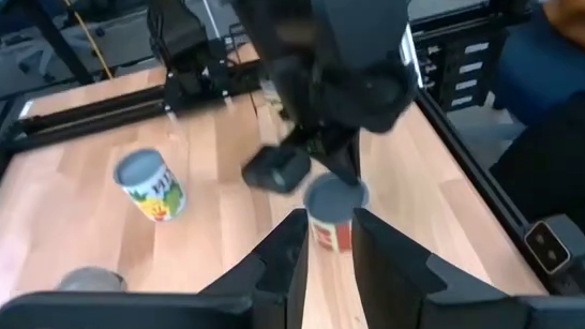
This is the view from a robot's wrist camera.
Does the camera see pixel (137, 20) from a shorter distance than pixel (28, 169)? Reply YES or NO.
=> NO
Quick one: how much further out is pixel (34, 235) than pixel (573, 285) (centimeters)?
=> 17.3
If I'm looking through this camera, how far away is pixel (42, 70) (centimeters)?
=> 257.9
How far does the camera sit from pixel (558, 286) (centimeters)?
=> 34.4
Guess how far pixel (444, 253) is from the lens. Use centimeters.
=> 34.7
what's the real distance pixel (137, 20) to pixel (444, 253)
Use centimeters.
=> 322.6
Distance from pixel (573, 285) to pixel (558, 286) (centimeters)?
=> 1.3
